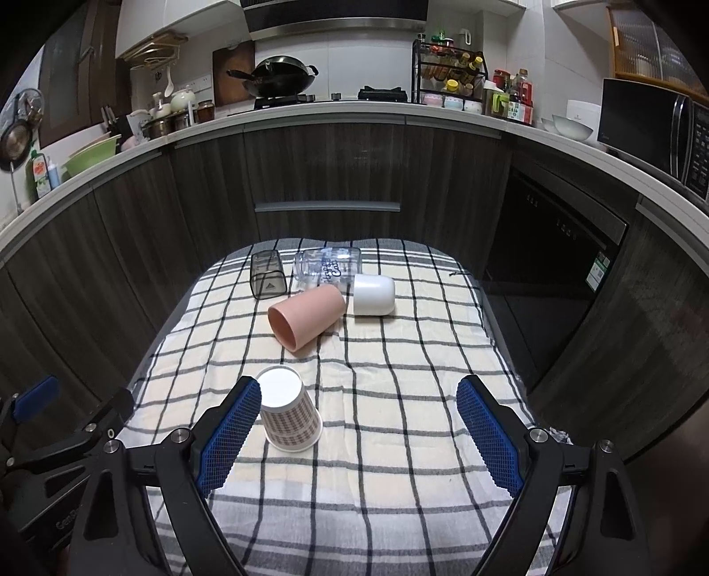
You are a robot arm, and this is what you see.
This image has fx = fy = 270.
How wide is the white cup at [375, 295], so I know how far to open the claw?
6.5 cm
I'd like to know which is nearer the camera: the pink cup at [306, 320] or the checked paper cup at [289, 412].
The checked paper cup
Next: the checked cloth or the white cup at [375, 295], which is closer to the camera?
The checked cloth
